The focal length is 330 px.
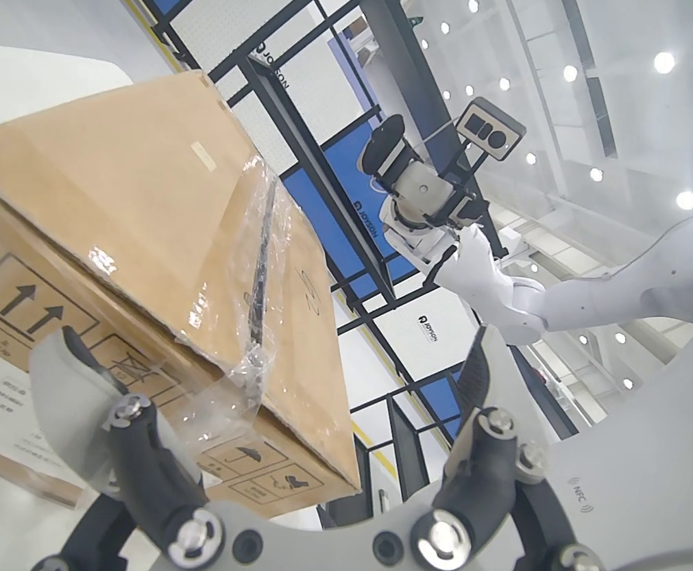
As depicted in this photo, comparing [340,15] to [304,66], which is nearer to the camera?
[340,15]

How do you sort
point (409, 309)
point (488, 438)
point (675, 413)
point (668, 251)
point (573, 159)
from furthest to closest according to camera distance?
point (573, 159), point (409, 309), point (668, 251), point (675, 413), point (488, 438)

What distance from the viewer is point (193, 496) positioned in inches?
2.50

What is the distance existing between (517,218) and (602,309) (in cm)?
601.8

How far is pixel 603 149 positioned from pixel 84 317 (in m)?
5.888

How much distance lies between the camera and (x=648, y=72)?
356.6cm

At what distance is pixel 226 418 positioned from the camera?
0.398 feet

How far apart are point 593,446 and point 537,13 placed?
5809 millimetres

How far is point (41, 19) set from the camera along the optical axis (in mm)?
1309

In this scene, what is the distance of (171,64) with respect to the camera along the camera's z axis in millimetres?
2444

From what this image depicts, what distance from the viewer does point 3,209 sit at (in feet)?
0.262

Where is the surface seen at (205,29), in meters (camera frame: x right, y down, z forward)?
(-1.077, -1.974, 2.508)

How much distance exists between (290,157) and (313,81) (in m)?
0.592

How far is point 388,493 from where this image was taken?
80.65 inches

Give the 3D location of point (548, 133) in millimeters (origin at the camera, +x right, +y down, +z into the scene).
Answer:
(2978, -2244, 5113)

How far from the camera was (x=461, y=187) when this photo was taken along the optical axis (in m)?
0.356

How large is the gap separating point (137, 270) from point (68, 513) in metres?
0.182

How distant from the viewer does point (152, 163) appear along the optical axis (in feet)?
0.507

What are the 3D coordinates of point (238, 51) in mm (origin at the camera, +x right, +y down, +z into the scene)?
(-245, -532, 753)

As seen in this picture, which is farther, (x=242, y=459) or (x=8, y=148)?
(x=242, y=459)

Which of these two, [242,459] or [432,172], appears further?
[432,172]

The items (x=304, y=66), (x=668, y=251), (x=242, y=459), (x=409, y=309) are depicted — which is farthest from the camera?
(x=409, y=309)

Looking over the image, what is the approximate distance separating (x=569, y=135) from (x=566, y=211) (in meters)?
1.113
